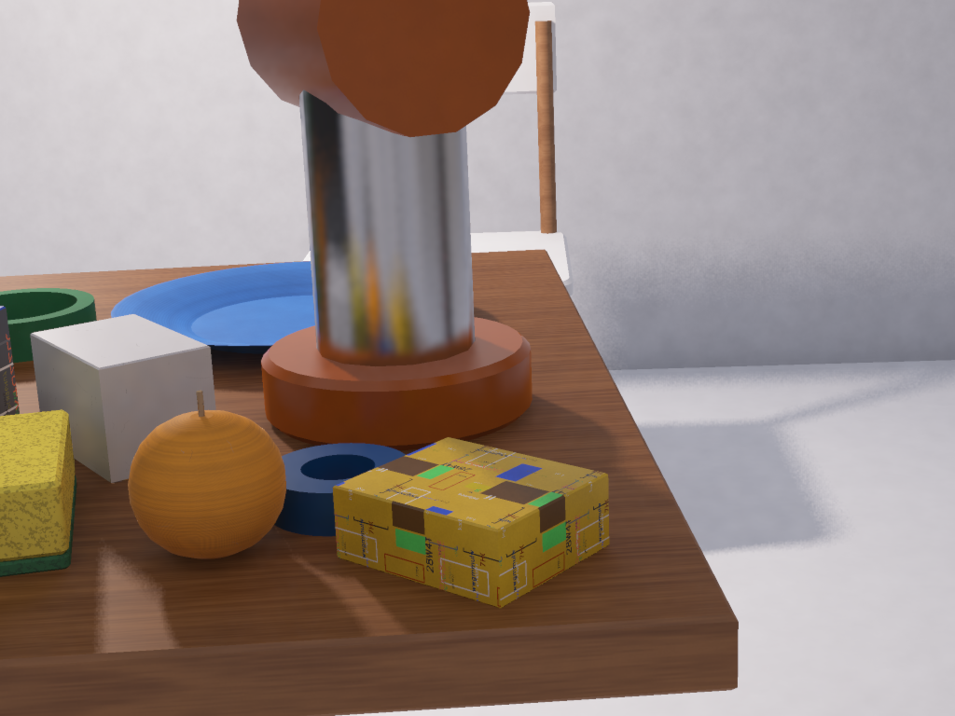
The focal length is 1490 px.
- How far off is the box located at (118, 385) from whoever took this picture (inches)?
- Approx. 26.5 inches.
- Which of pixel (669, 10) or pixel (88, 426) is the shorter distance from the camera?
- Pixel (88, 426).
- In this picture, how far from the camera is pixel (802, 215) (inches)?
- Approx. 129.0 inches.
